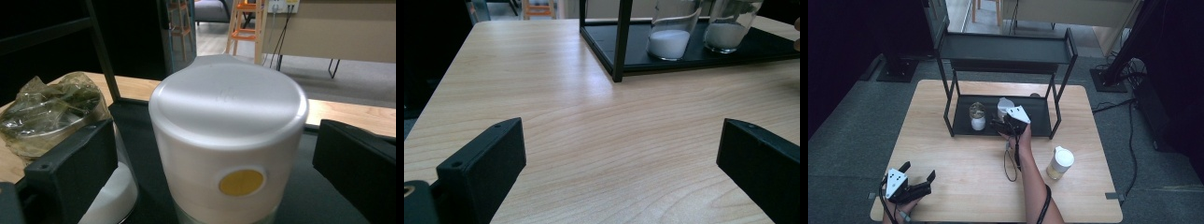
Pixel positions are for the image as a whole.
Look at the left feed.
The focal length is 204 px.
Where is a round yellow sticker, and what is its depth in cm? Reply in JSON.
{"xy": [242, 182], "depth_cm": 6.4}
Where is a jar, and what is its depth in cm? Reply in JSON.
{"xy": [229, 140], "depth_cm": 5.9}
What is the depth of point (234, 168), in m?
0.06
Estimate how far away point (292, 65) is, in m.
2.05
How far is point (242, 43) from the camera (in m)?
2.60
